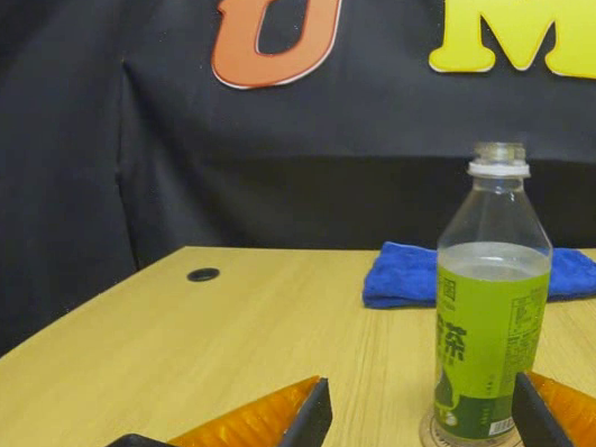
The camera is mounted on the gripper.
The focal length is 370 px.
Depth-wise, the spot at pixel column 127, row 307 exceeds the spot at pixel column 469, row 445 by 28.6 cm.
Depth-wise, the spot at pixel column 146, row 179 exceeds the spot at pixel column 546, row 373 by 53.0 cm.
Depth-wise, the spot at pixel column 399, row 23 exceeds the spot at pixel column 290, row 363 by 22.0 cm.
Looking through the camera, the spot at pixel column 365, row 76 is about 55.9 cm away.
